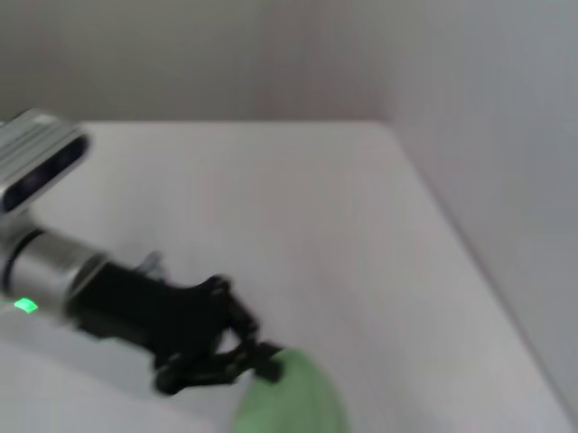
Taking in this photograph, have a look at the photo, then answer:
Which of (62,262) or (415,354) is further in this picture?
(415,354)

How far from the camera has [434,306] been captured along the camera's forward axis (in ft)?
1.949

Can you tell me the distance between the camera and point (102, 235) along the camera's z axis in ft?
1.957

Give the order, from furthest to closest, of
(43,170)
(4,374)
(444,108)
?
1. (444,108)
2. (4,374)
3. (43,170)

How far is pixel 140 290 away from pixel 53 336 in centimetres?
20.0

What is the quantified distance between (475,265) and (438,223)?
7.6 cm

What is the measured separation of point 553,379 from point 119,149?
567mm

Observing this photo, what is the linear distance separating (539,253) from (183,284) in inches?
14.04

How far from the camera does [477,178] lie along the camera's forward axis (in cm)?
61.9

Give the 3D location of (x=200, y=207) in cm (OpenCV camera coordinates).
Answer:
(-11.4, -1.3, 65.4)

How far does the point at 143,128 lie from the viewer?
75.3 cm

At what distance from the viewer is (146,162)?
699 mm

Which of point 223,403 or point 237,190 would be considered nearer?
point 223,403

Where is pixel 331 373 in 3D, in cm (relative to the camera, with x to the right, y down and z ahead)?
(3.5, 14.6, 51.4)

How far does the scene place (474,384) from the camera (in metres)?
0.528

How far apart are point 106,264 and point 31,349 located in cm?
18.8

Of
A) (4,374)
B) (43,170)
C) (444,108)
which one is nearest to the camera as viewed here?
(43,170)

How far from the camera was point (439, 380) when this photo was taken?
0.526m

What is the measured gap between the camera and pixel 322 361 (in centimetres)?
52.1

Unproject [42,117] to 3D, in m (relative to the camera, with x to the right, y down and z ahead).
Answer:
(-0.164, -0.065, 0.360)

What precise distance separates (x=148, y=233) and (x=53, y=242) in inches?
10.05

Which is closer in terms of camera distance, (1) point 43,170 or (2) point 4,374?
(1) point 43,170

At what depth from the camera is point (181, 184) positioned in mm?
678
